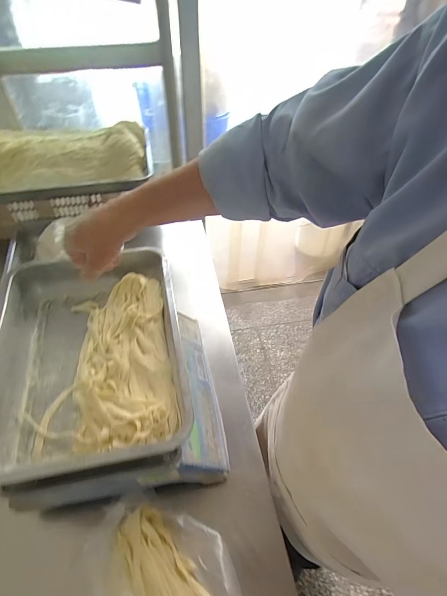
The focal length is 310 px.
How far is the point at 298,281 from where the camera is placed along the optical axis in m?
1.973

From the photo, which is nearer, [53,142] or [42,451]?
[42,451]

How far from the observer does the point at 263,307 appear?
1818 mm

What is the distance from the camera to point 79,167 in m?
0.880

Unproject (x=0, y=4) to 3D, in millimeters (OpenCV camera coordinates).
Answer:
(-620, -803, 938)

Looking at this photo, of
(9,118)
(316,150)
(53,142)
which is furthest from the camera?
(9,118)

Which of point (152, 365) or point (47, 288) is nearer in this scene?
point (152, 365)

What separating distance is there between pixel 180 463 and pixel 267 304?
1.456 metres

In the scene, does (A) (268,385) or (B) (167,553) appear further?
(A) (268,385)

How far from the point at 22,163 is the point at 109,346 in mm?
677

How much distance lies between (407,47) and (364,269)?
14.7cm

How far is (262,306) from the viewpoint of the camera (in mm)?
1822

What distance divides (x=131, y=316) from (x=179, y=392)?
0.181 m

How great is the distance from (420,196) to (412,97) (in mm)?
59

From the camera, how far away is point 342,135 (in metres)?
0.265

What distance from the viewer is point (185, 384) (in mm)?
411

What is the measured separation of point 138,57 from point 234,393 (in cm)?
106.1

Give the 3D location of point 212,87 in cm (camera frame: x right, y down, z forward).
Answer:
(-5.2, -84.3, 137.9)

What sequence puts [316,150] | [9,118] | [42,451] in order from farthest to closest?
[9,118], [42,451], [316,150]

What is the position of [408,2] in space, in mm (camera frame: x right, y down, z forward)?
(863, -1369, 1690)

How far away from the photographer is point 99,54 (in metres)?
0.951

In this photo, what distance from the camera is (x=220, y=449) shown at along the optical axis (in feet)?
1.622

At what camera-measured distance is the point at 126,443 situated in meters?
0.385
